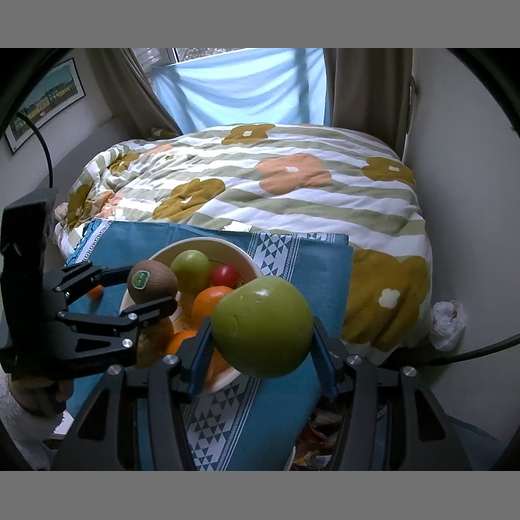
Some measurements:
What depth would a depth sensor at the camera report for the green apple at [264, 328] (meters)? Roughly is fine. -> 0.09 m
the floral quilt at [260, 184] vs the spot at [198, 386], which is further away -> the floral quilt at [260, 184]
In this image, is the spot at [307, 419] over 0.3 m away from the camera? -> no
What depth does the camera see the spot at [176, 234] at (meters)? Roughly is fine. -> 0.32 m
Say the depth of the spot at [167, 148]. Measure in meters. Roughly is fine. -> 0.94 m
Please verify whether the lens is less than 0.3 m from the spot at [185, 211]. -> no
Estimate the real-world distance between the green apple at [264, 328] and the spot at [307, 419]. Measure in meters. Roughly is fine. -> 0.15 m
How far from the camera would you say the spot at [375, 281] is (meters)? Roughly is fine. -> 0.40 m
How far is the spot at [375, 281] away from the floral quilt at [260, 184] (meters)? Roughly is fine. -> 0.47 m
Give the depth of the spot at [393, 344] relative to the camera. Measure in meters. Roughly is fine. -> 0.38 m
